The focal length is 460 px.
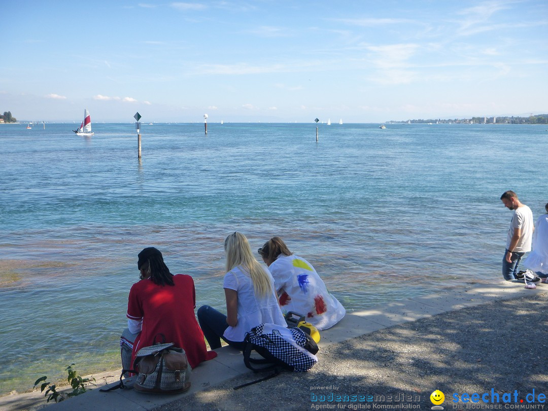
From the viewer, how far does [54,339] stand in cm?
693

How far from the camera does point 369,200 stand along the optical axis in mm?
20828

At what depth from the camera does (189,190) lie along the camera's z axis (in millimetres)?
24172

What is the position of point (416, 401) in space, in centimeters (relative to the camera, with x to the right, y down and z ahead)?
(119, 164, 385)

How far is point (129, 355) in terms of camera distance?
455 centimetres

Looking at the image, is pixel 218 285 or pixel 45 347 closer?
pixel 45 347

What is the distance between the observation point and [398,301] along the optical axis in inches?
252

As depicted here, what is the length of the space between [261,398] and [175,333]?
996 millimetres

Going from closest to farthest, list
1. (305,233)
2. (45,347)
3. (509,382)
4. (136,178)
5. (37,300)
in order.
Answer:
(509,382), (45,347), (37,300), (305,233), (136,178)

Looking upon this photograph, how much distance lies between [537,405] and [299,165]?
3541 cm

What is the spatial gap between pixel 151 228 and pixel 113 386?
1131 centimetres

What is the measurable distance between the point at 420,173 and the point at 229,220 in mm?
19842

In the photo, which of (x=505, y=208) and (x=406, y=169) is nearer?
(x=505, y=208)

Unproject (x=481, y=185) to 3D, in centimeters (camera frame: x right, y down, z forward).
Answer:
(1171, -110, 2592)

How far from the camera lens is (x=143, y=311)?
4285 mm

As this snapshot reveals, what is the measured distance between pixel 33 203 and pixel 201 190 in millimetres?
7884

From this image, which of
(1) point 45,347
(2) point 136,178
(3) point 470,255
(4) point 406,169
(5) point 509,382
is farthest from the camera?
(4) point 406,169

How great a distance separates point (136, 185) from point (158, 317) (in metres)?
23.0

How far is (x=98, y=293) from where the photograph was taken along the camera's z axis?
348 inches

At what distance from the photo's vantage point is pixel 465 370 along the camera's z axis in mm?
4367

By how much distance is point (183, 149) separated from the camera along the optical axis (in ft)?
195

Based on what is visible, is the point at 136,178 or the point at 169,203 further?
the point at 136,178

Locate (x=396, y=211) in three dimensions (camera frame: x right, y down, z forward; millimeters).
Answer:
(4842, 231, 18172)
